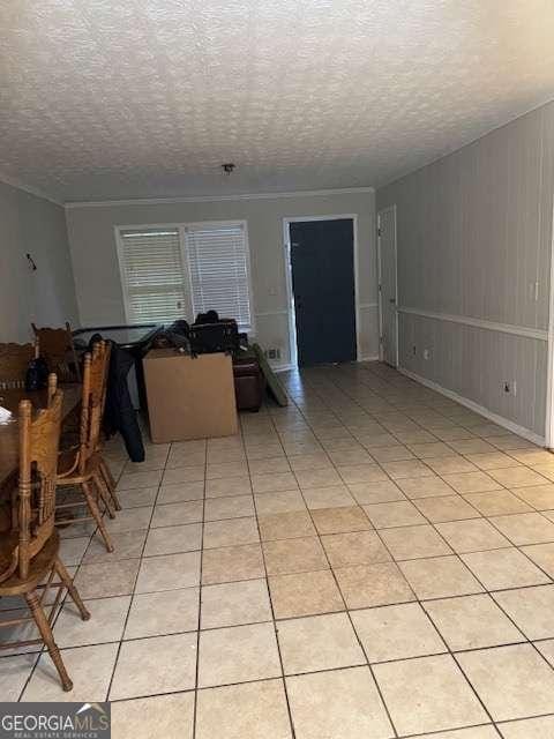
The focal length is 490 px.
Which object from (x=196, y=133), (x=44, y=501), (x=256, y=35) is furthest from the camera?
(x=196, y=133)

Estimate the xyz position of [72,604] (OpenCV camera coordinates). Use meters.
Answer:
(-0.91, 1.04, 2.18)

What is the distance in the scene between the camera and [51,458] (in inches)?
67.5

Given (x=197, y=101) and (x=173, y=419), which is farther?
(x=173, y=419)

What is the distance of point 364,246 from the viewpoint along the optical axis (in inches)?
270

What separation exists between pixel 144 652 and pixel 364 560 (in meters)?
1.05

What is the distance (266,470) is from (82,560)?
4.50ft

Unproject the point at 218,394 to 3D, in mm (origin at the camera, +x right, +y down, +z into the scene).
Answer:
(-499, 212, 4219)

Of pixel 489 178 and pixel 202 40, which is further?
pixel 489 178

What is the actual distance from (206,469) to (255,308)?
359cm

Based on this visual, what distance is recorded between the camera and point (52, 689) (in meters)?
1.72

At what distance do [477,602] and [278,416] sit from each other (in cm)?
296

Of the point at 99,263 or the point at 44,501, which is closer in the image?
the point at 44,501

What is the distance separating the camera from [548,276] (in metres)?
3.33

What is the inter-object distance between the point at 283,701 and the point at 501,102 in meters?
3.57

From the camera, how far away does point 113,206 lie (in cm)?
633

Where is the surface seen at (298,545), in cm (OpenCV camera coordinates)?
(11, 90, 252)

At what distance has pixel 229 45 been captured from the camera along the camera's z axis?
2207mm

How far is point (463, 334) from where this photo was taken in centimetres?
463

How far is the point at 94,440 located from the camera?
8.50 feet

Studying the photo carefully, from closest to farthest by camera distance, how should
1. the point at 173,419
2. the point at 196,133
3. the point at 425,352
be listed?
the point at 196,133 < the point at 173,419 < the point at 425,352

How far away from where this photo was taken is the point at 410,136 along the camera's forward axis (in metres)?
3.98

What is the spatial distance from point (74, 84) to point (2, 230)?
2.14 meters
